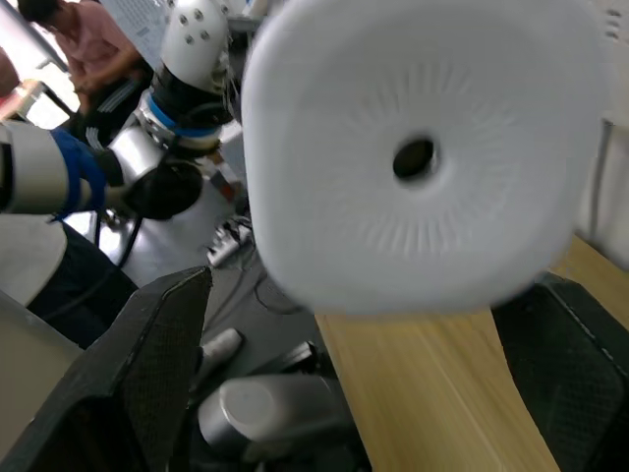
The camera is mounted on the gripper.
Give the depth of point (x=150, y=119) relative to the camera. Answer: 0.302 m
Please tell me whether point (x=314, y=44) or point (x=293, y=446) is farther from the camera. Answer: point (x=293, y=446)
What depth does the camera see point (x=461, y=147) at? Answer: 0.064 m
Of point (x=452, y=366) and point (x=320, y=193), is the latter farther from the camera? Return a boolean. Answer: false
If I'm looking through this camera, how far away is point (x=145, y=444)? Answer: 0.064 m
